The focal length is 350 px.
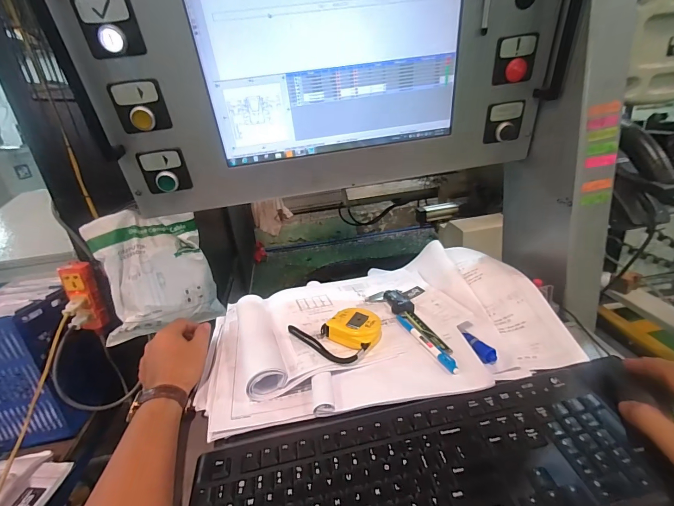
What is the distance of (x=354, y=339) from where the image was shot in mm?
464

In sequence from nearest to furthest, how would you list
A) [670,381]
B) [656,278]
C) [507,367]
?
[670,381] < [507,367] < [656,278]

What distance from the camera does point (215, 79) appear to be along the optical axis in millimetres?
442

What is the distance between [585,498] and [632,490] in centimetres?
4.1

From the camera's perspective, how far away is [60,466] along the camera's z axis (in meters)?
0.731

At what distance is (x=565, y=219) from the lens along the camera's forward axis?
1.731 ft

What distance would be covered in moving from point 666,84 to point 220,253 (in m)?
2.495

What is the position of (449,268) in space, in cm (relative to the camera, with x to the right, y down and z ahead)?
(20.6, 2.7, 63.1)

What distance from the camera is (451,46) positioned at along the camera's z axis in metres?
0.474

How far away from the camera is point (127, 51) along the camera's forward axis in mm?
397

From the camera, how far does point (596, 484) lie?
30.4 cm

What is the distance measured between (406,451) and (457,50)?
1.656 feet

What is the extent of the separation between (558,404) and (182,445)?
0.427 meters

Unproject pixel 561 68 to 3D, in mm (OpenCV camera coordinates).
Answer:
(312, -256, 480)

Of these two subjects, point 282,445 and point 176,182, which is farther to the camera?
point 176,182

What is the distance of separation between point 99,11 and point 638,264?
258.4cm

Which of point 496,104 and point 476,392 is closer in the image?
point 476,392

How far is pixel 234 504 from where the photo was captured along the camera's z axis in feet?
1.073

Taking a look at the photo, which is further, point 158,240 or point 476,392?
point 158,240

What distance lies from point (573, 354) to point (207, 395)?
1.565 ft

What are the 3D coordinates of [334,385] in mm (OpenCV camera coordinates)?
(-3, 165, 431)

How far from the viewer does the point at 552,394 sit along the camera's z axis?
0.387m

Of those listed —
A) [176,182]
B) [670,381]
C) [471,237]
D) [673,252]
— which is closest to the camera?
[670,381]
